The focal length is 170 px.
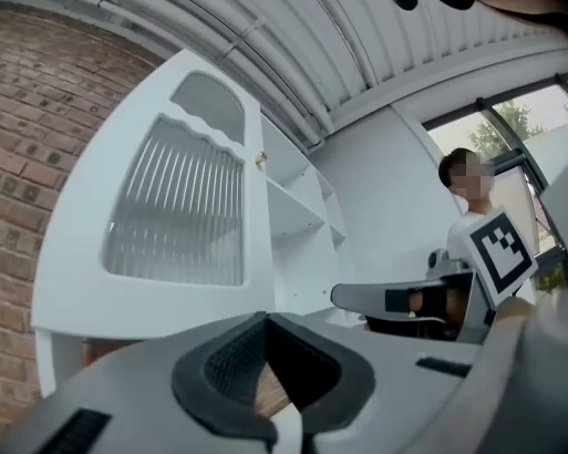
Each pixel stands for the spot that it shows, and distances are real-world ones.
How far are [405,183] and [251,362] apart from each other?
4.612 feet

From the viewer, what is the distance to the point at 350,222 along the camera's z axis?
4.116 ft

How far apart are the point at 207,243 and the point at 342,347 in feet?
0.666

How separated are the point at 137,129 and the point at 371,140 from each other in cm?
165.0

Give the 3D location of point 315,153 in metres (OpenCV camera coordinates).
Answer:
(0.330, -0.769, 1.672)

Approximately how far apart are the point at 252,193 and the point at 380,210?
1130 mm

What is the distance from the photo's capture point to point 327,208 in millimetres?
1008

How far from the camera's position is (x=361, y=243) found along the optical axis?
115.9 cm

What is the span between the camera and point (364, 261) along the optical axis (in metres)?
1.108

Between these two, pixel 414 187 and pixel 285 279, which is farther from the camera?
pixel 414 187

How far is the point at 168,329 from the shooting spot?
0.130m

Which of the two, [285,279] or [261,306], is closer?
[261,306]

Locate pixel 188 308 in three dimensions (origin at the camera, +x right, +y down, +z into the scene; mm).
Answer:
(-101, 88, 150)

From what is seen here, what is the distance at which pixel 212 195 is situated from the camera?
24.7cm

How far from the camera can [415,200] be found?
100.6cm

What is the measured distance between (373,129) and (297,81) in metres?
0.852

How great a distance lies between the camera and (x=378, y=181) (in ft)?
3.965

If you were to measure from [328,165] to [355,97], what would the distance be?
2.475 feet

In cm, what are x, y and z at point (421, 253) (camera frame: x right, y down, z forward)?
(87.6, 15.5, 90.8)

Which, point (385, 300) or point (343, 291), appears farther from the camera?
point (343, 291)

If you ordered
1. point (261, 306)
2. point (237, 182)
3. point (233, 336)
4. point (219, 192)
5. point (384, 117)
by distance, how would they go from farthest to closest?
point (384, 117)
point (237, 182)
point (219, 192)
point (261, 306)
point (233, 336)

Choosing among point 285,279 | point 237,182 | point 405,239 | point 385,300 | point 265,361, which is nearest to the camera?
point 265,361

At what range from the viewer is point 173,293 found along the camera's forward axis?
0.144 m
